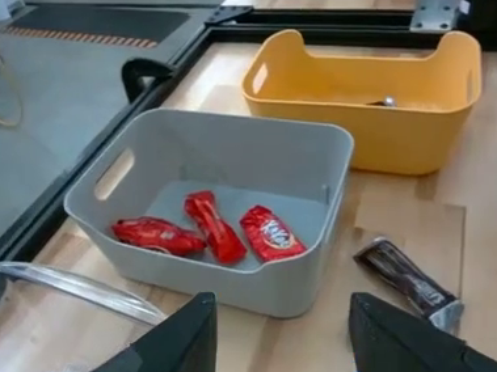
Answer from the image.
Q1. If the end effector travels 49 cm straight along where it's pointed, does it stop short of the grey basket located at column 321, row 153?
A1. no

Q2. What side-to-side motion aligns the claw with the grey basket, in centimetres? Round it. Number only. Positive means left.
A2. -5

